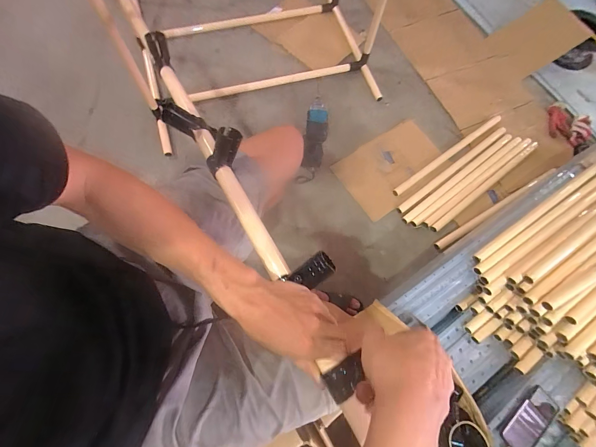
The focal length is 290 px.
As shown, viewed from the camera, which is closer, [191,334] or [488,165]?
[191,334]

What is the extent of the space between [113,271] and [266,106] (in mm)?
864

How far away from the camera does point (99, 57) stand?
113.8 cm

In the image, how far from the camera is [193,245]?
0.324 metres

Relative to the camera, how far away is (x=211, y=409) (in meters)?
0.375

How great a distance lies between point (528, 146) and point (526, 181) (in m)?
0.131

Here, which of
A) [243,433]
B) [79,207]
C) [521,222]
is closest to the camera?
[79,207]

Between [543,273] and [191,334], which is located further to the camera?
[543,273]

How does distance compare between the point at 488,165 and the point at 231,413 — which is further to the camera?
the point at 488,165

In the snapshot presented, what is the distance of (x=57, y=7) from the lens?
1.040 metres

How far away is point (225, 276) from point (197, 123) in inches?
11.64

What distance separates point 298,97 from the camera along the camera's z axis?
109.6 centimetres

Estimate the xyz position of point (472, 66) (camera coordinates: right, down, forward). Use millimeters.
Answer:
(743, -667, 1226)

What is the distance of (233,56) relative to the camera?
1.140m

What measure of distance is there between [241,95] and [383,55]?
0.610 m

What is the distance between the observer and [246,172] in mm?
466

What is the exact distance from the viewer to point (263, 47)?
117.8 cm

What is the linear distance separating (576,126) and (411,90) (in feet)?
2.134

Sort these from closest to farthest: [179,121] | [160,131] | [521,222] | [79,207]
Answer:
[79,207]
[179,121]
[521,222]
[160,131]

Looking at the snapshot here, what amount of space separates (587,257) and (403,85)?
0.864 metres

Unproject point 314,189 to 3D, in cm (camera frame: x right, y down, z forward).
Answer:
(5.9, -12.1, 102.1)

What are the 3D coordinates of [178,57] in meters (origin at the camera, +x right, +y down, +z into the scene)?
(-0.456, -0.632, 1.097)

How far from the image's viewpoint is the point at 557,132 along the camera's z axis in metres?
1.142
